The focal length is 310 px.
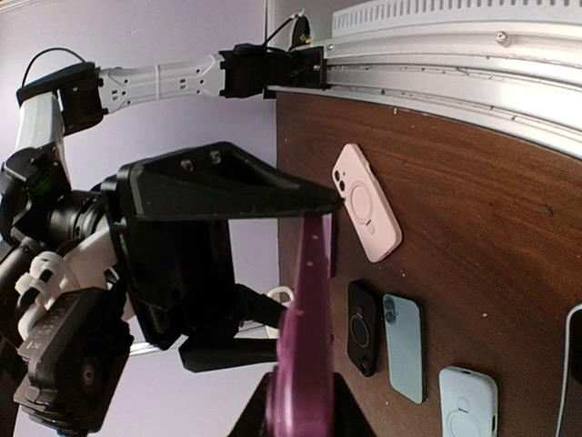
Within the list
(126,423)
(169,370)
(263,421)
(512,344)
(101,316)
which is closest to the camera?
(263,421)

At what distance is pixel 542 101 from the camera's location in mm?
155

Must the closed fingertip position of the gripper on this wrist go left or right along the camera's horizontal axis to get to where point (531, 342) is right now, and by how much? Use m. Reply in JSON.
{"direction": "right", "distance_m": 0.189}

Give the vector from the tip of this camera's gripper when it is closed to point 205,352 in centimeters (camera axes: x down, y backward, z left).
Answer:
(1.2, -5.3, 5.0)

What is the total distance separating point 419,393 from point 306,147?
0.443 meters

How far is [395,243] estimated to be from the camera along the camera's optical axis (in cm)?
34.2

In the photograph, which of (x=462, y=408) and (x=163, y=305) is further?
(x=462, y=408)

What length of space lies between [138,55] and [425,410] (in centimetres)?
84.5

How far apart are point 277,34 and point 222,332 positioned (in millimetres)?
622

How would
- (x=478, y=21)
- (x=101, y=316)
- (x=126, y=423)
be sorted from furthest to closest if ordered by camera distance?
(x=126, y=423) > (x=478, y=21) > (x=101, y=316)

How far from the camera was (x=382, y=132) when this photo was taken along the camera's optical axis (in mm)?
340

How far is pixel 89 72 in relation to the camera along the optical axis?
31.8 centimetres

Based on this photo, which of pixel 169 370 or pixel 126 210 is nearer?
pixel 126 210

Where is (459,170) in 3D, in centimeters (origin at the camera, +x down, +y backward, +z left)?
(-5.1, -24.6, -14.3)

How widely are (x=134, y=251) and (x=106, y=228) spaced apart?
2.6 cm

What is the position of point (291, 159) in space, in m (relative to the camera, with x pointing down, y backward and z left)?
(-0.143, -0.635, 0.017)

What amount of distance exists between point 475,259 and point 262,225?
0.675 m

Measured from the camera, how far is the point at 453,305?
10.90 inches

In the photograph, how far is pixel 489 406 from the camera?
219mm

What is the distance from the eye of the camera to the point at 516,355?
0.203 metres

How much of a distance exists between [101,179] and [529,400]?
2.823 ft

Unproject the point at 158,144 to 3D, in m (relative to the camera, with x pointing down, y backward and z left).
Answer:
(-0.198, -0.658, 0.335)

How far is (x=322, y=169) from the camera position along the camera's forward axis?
508 millimetres

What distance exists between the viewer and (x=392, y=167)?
13.25 inches

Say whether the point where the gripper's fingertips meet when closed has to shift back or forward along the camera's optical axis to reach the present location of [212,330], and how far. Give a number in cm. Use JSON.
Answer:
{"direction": "forward", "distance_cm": 6.9}

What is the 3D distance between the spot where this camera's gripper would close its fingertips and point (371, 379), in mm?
428

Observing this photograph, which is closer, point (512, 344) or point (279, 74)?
point (512, 344)
